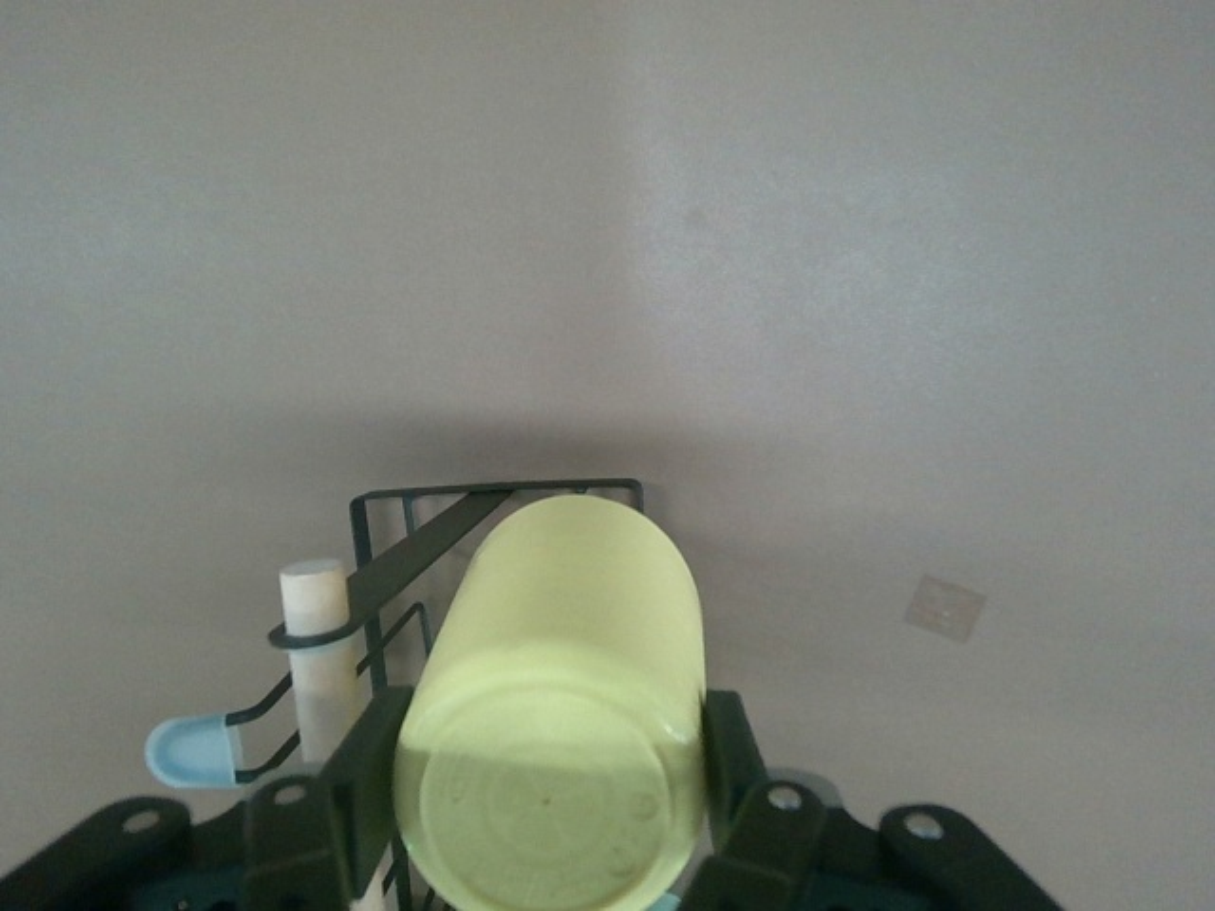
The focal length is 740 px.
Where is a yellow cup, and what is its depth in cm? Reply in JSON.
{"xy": [551, 782], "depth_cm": 12.6}
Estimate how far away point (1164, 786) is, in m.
0.323
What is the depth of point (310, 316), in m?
0.330
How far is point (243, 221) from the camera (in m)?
0.326
